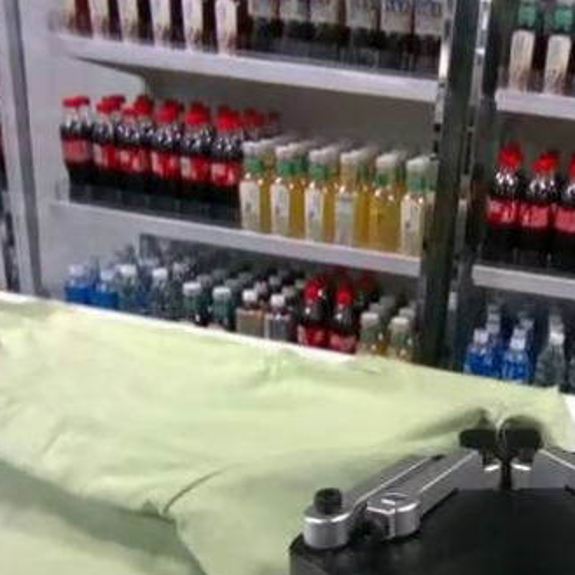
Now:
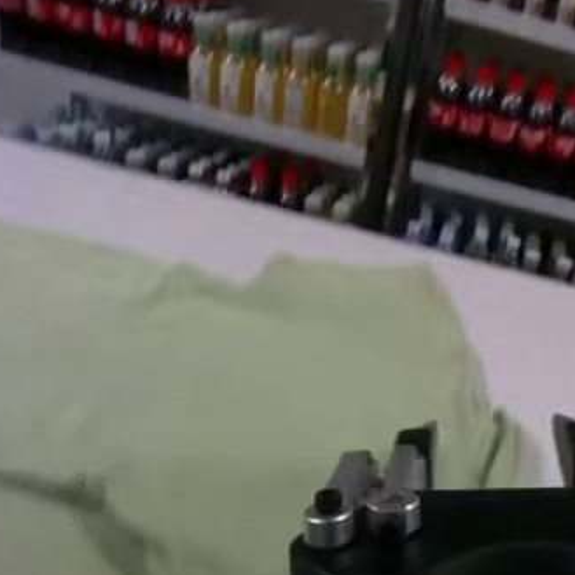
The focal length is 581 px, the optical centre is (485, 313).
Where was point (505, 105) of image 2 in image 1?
[570, 194]
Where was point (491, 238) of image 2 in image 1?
[568, 341]
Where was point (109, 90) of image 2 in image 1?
[167, 225]
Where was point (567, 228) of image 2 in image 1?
out of view
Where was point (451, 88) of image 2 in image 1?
[509, 183]
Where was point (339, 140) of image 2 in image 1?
[394, 251]
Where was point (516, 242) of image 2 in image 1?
out of view
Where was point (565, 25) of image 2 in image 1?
out of view
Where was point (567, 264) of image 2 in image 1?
out of view
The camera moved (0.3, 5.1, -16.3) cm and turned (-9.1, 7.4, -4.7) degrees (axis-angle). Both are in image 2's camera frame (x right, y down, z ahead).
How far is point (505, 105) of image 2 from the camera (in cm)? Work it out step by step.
Same point in image 1: (570, 194)
Lens distortion: small
With the camera's turn undone = (570, 194) rotated by (9.1, -7.4, 4.7) degrees = (510, 100)
Parallax in x = 510 - 505 = 5 px, too small to triangulate
Estimated depth ≈ 131.5 cm
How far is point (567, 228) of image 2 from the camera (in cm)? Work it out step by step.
Same point in image 1: out of view, so can't triangulate
Estimated depth ≈ 163.1 cm
